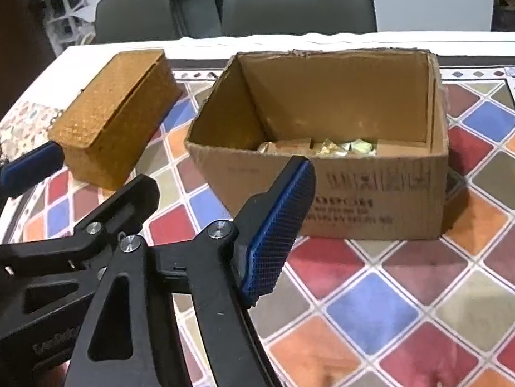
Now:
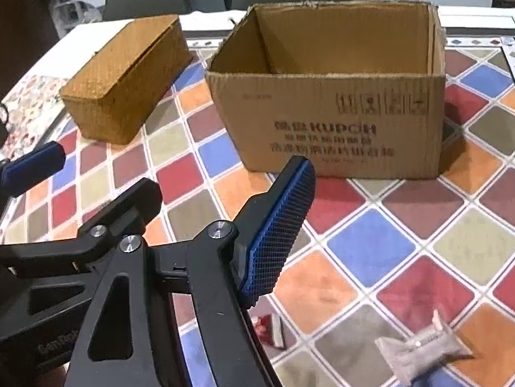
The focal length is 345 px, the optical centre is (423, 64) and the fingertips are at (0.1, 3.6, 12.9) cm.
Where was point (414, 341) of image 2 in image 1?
out of view
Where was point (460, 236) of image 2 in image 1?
[463, 301]
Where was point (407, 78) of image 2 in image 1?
[406, 159]
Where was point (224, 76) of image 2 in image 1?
[205, 148]
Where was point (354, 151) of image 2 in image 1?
[350, 219]
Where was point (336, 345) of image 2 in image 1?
out of view
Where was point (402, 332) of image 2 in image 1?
out of view
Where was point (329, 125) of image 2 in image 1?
[322, 198]
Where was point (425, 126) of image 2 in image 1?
[427, 196]
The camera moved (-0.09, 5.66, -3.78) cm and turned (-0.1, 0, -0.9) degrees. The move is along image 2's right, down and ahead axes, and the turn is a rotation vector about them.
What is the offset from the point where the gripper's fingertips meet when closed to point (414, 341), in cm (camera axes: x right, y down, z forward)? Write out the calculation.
Match in image 1: out of view, so can't triangulate
Estimated depth ≈ 20.4 cm
Right of the camera ≈ -0.7 cm
Down from the camera ≈ 21.5 cm
Offset = (right, down, depth) - fingertips = (-0.7, 21.5, 20.4) - (0.1, 3.6, 12.9) = (-0.8, 17.9, 7.5) cm
Between the fingers? no
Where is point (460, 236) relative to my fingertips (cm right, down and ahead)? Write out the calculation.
Match in image 1: (463, 301)
Lens distortion: too large to triangulate
Estimated depth ≈ 31.0 cm
Right of the camera ≈ 3.7 cm
Down from the camera ≈ 17.0 cm
Offset = (right, down, depth) - fingertips = (3.7, 17.0, 31.0) - (0.1, 3.6, 12.9) = (3.6, 13.4, 18.1) cm
Between the fingers? no
